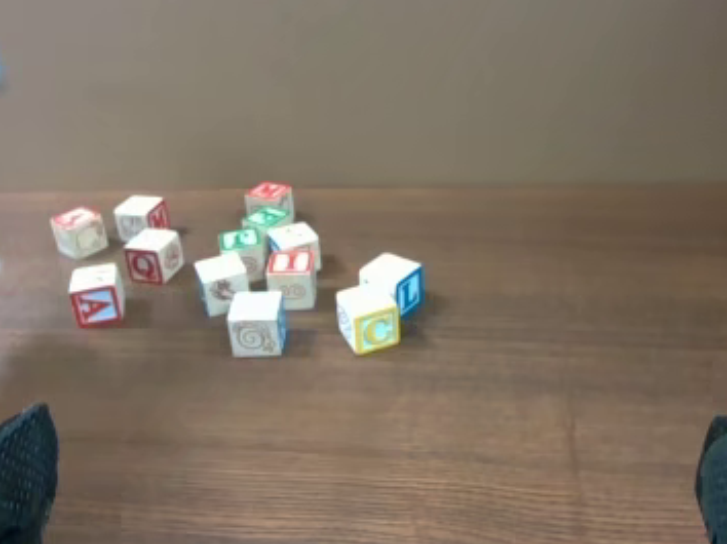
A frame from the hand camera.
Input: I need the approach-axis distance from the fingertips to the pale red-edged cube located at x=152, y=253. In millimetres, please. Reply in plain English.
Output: Around 355 millimeters to go.
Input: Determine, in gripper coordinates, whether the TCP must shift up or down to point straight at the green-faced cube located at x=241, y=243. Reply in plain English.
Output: For pointing at the green-faced cube located at x=241, y=243, the required vertical shift in the end effector's frame is down.
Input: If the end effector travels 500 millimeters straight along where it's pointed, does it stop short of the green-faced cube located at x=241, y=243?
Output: No
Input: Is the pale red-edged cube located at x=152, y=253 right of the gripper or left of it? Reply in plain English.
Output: Left, that's it.
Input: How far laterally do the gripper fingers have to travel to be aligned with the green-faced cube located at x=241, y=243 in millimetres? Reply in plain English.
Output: Maybe 101 millimeters left.
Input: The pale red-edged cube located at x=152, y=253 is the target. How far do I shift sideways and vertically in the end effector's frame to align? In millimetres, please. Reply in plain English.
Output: Move the gripper 167 millimeters left and 164 millimeters down.
